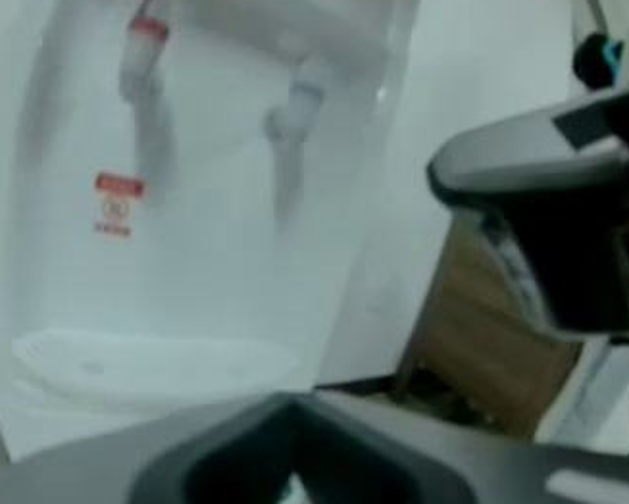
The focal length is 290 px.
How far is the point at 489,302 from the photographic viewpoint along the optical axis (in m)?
0.758

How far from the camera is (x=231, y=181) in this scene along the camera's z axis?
8.45 inches

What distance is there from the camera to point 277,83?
20.9 cm

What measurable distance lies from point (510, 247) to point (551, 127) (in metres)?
0.062

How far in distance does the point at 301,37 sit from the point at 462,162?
17.6 cm

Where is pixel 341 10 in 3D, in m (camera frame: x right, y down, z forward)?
(0.024, -0.184, 0.184)

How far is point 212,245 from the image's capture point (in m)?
0.220

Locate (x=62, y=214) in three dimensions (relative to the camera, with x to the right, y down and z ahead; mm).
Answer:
(-172, -26, 157)

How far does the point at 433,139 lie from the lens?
74.8cm

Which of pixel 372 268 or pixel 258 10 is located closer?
pixel 258 10

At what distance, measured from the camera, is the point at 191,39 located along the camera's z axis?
0.169m

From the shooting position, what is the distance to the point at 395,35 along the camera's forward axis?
0.214 m

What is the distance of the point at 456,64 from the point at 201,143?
855mm

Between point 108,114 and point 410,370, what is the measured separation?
1047mm

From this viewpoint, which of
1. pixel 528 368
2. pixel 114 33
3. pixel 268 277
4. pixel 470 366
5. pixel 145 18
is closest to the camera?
pixel 145 18

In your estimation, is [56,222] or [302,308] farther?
[302,308]

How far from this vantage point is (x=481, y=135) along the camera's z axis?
10.9 cm

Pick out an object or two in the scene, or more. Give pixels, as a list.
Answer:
- water dispenser (212,143)
